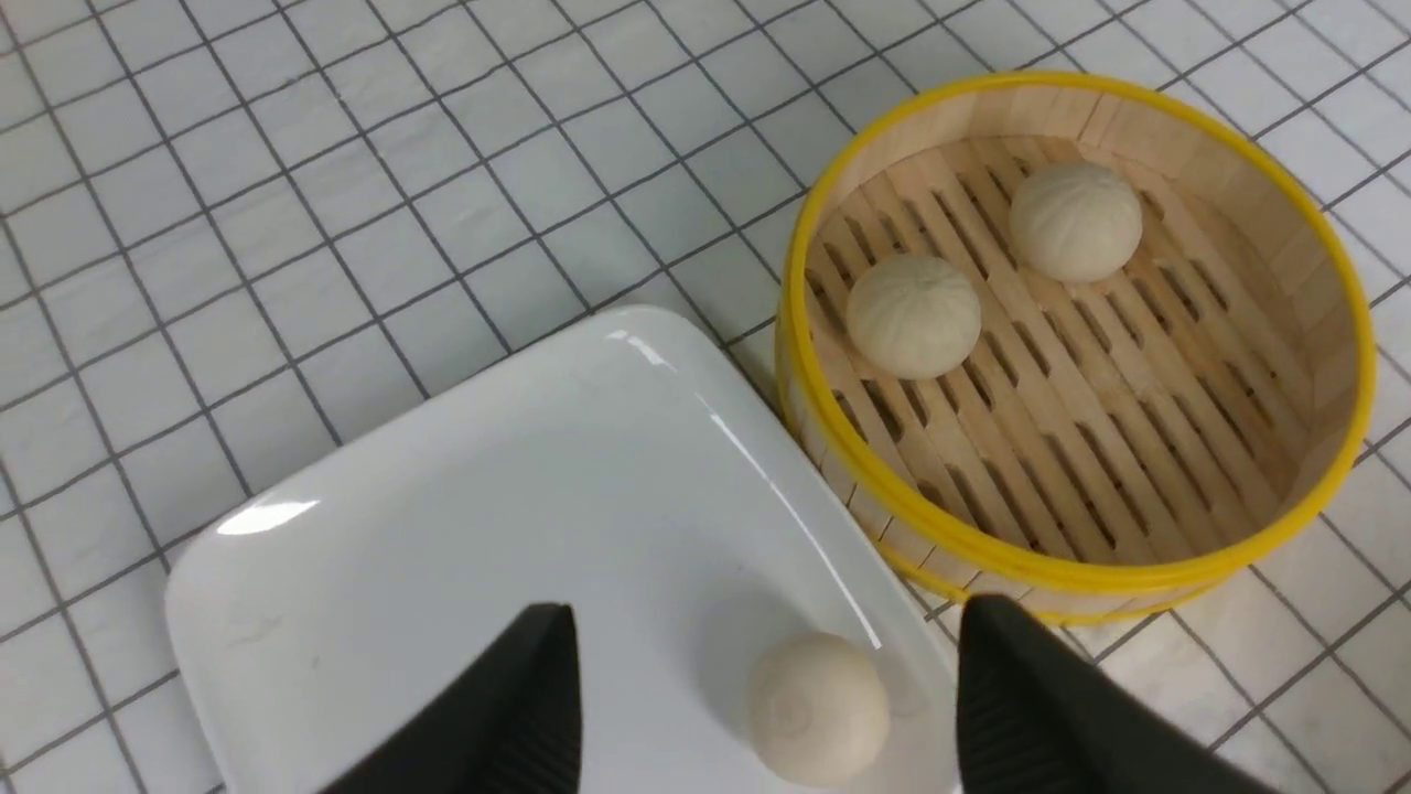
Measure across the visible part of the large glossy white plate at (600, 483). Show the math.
Real span ≈ 26.5 cm
Opposite edges: (187, 551), (873, 551)
Span in pixels = 873 - 187 = 686 px
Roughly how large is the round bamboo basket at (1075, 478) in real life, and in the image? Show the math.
Real span ≈ 21.8 cm
Opposite edges: (907, 104), (1228, 574)
Span in pixels = √((1228 - 907)² + (574 - 104)²) = 569 px
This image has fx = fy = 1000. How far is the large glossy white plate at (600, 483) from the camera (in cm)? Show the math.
Depth = focal length · real span / span in pixels = 1000 · 26.5 / 686 = 38.6 cm
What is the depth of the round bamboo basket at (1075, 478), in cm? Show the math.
Depth = focal length · real span / span in pixels = 1000 · 21.8 / 569 = 38.3 cm
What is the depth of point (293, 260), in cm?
46.9
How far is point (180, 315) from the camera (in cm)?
45.6
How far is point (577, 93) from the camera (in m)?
0.511
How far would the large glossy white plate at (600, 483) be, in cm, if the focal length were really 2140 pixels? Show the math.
Depth = focal length · real span / span in pixels = 2140 · 26.5 / 686 = 82.7 cm
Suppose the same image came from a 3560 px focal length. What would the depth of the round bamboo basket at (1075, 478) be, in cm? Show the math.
Depth = focal length · real span / span in pixels = 3560 · 21.8 / 569 = 136.4 cm
